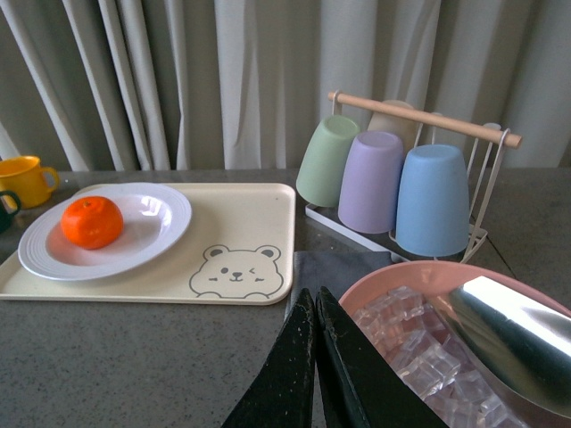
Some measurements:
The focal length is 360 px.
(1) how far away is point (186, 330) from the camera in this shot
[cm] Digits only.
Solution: 37.5
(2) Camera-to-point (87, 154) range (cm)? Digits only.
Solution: 70.1
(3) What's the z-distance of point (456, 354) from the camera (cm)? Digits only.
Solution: 27.9
